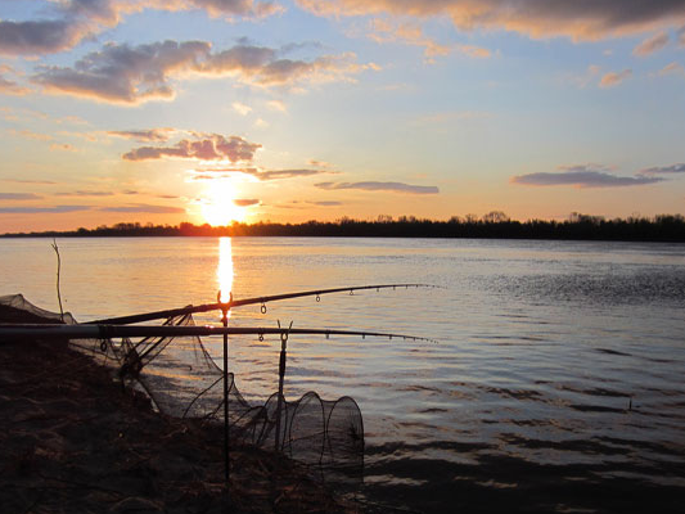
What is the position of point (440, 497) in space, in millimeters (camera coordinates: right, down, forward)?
(1301, 3214, 7159)

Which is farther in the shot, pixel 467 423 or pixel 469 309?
pixel 469 309

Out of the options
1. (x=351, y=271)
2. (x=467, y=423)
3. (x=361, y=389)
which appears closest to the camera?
(x=467, y=423)

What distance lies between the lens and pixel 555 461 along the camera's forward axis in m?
8.37

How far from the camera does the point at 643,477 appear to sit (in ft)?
25.8

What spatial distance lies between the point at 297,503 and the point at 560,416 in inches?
265

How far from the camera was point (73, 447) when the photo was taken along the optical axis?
6.00 metres

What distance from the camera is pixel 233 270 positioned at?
192ft

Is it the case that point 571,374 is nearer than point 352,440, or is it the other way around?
point 352,440

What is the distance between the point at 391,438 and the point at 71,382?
5.43 metres

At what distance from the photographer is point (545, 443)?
9.08m

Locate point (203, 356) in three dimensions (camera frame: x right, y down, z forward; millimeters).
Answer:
(-2404, 1728, 9270)

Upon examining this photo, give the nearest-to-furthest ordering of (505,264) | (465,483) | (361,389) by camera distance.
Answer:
(465,483), (361,389), (505,264)

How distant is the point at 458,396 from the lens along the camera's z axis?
11.8 m

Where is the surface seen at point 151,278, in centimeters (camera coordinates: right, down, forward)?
(-1632, 182, 4559)

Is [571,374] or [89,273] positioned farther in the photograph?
[89,273]

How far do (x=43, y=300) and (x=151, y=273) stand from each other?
67.4 ft

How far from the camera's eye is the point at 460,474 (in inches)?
310

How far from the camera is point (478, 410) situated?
35.5 feet

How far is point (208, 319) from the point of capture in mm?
23065

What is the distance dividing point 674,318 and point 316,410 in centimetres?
2263

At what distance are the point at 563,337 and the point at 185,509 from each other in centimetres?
1742

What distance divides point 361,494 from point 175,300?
26.1m
